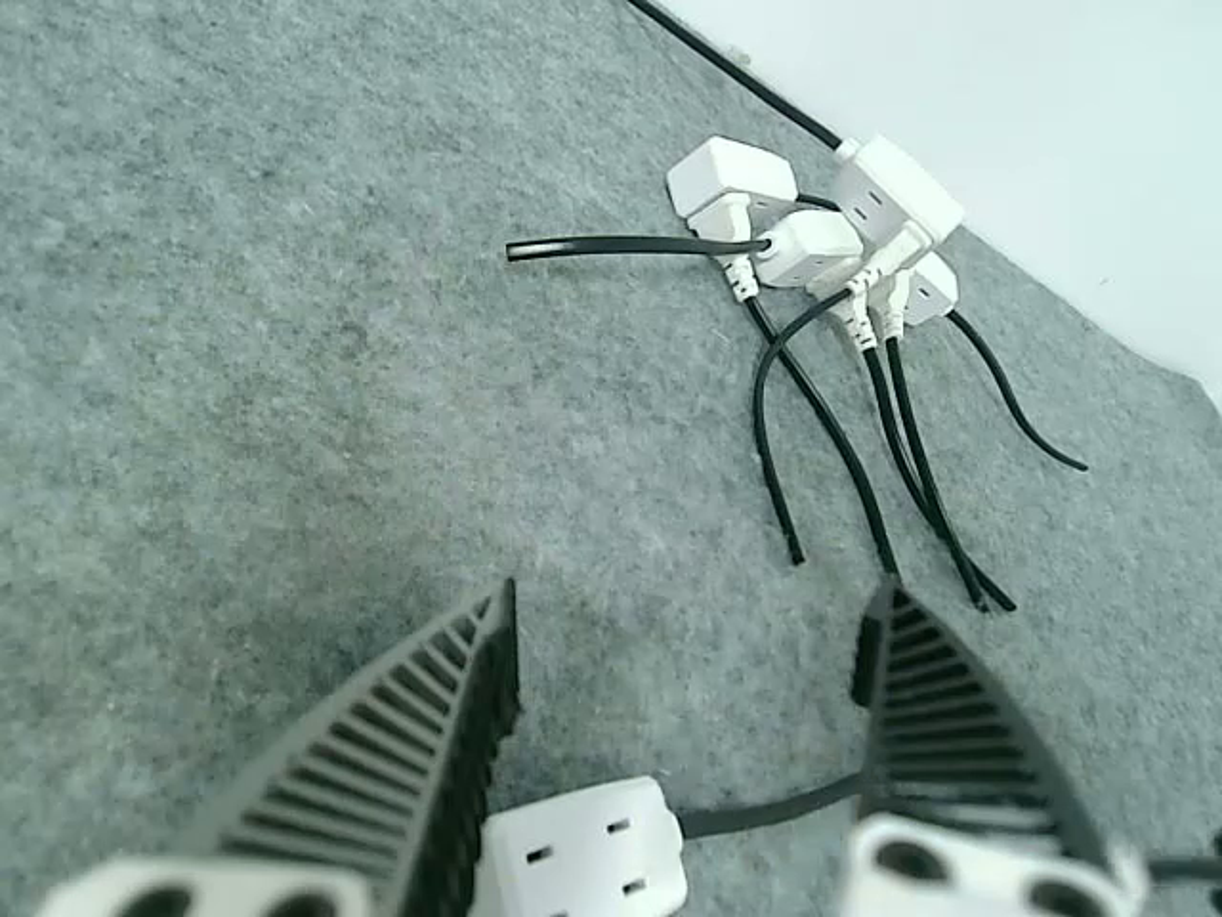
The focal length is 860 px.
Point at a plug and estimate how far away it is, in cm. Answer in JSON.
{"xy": [816, 249], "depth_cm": 34.5}
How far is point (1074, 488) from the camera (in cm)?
46.7
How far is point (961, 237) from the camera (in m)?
0.54
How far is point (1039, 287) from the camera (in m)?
0.59
